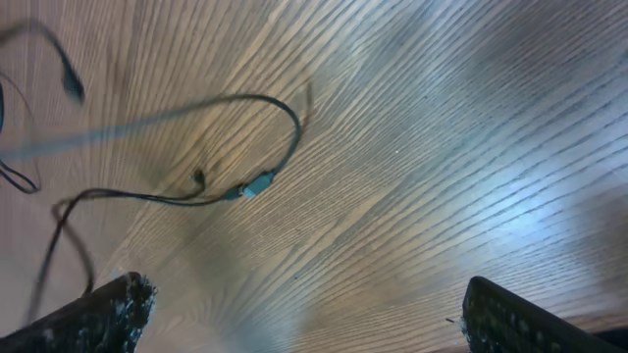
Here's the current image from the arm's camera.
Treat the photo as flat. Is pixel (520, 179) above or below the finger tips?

above

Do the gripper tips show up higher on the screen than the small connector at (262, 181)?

no

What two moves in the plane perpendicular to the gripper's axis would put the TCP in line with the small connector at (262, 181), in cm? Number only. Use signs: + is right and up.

-5, -7

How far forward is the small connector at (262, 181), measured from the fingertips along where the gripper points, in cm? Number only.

22

